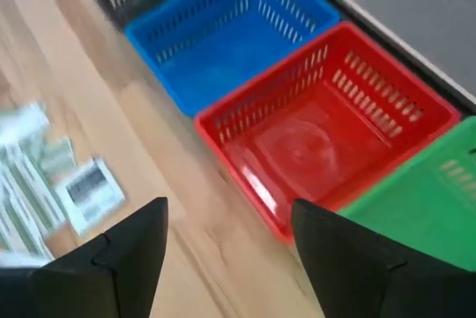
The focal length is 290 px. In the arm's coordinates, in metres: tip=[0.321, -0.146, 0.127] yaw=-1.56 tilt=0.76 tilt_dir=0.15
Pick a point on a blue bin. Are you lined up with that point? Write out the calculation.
Blue bin: at (207, 42)
Spot straight below the gripper: (237, 245)
Gap right in the image ≈ -0.025 m
Gap up in the image ≈ 0.207 m
Image right, in the arm's axes = (cos(yaw), sin(yaw)) = (cos(-1.56), sin(-1.56)) = (0.011, -1.000)
Image up, in the arm's axes = (-sin(yaw), cos(yaw)) = (1.000, 0.011)
Move = gap right × image right + gap up × image up = -0.025 × (0.011, -1.000) + 0.207 × (1.000, 0.011) = (0.207, 0.027) m
New position = tip + move = (0.321, -0.146) + (0.207, 0.027) = (0.528, -0.119) m
Distance to move = √(0.207² + 0.027²) = 0.209 m
Lined up (within 0.02 m)? 0.209 ≥ 0.02, so no
